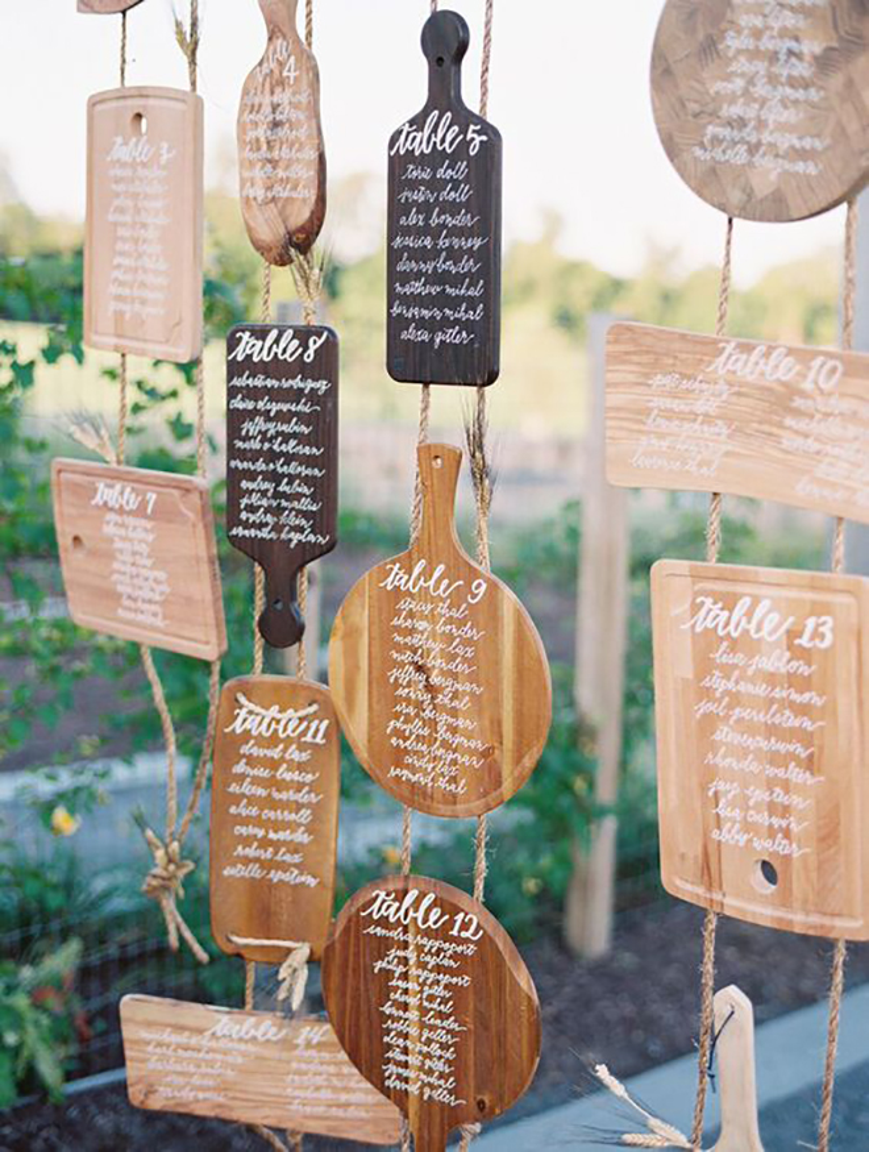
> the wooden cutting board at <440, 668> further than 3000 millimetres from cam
No.
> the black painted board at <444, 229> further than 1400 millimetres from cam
Yes.
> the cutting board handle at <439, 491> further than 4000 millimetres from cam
No.
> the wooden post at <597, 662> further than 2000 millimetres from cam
Yes.
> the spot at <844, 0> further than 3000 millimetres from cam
No.
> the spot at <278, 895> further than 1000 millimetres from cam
Yes.
